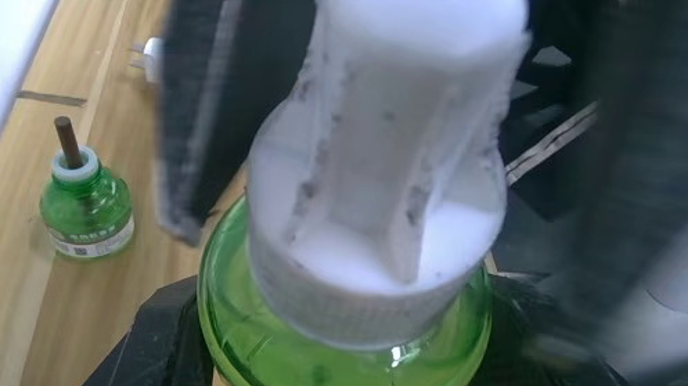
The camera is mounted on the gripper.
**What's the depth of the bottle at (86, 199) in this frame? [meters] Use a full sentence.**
The bottle at (86, 199) has a depth from the camera of 0.270 m.

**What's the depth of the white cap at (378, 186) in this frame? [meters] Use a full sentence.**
The white cap at (378, 186) has a depth from the camera of 0.052 m.

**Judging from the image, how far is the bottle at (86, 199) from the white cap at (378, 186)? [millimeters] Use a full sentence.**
A string stretched from the bottle at (86, 199) to the white cap at (378, 186) would measure 243 mm.

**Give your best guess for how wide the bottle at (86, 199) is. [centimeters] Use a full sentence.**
To grasp the bottle at (86, 199), the gripper must open about 3.8 cm.

